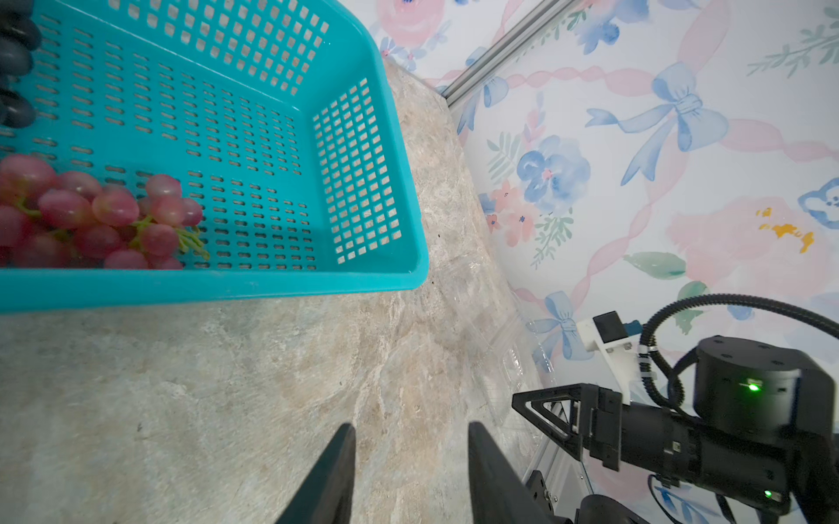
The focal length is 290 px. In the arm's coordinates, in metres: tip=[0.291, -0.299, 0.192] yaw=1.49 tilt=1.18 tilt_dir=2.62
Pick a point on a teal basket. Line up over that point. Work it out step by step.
Teal basket: pixel (227, 290)
Where the gripper would land: (228, 440)
Gap right in the image: about -0.050 m
Gap up in the image: about 0.055 m
Image right, in the arm's axes = (cos(yaw), sin(yaw)) = (cos(1.49), sin(1.49)) = (0.081, 0.997)
Image up, in the arm's axes = (-sin(yaw), cos(yaw)) = (-0.997, 0.081)
Move = gap right * image right + gap up * image up = -0.050 * (0.081, 0.997) + 0.055 * (-0.997, 0.081) = (-0.059, -0.045) m
New position = tip + move = (0.291, -0.299) + (-0.059, -0.045) = (0.232, -0.344) m
Length of the move = sqrt((-0.059)^2 + (-0.045)^2) = 0.074 m
Lined up before moving (within 0.02 m)? 0.074 >= 0.02, so no
